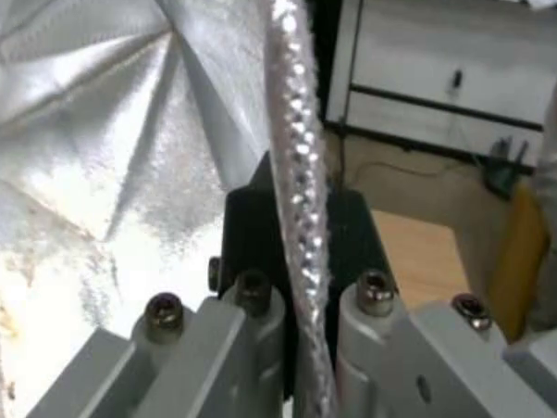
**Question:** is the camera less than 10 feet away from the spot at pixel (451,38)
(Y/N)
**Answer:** Y

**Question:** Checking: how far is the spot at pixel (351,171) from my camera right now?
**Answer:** 8.4 feet

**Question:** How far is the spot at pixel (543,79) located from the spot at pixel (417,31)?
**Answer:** 2.4 feet

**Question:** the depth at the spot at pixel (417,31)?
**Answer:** 8.5 feet

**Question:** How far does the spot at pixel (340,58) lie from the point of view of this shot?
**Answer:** 8.8 feet

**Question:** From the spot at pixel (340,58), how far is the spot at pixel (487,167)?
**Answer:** 3.4 feet

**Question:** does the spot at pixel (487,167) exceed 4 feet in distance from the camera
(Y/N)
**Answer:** Y

